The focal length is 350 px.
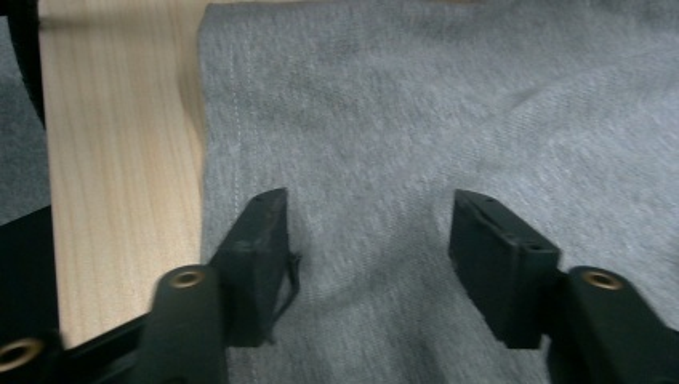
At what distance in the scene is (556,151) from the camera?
0.119 meters

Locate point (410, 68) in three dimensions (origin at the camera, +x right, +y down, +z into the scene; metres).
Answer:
(0.028, -0.048, 0.136)

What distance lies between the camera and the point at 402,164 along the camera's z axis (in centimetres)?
10.9

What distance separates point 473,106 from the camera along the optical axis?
128 millimetres

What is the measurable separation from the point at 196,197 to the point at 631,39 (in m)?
0.197

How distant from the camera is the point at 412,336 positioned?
0.086 metres

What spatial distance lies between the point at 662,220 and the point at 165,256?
0.154 meters

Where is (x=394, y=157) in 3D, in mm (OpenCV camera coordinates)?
(18, -11, 111)

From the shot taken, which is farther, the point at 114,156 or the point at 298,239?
the point at 114,156

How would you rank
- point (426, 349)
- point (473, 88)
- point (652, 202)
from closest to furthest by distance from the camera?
point (426, 349) → point (652, 202) → point (473, 88)

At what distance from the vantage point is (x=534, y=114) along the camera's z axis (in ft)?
0.405

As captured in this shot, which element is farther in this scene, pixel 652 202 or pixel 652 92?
pixel 652 92

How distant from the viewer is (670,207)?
10.9cm

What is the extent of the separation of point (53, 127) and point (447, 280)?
151 mm

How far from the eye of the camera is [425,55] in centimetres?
14.1

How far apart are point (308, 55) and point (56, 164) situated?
99 millimetres

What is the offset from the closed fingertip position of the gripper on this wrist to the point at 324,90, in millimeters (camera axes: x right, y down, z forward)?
(-14, -43, 11)

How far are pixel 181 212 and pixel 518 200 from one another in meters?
0.108

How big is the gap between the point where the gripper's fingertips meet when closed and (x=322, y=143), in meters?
0.027

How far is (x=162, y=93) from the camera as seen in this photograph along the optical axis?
14.1cm

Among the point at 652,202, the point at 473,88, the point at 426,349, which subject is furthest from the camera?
the point at 473,88

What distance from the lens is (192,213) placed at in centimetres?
11.7

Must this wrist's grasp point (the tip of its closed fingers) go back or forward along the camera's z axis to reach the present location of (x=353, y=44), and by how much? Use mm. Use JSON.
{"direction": "forward", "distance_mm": 22}

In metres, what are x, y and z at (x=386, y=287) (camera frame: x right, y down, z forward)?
(0.013, 0.025, 0.091)

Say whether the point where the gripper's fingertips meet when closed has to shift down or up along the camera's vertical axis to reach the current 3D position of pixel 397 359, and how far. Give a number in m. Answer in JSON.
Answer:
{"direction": "down", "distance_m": 0.034}

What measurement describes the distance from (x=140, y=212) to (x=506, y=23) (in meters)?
0.167

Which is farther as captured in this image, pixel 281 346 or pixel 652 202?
pixel 652 202
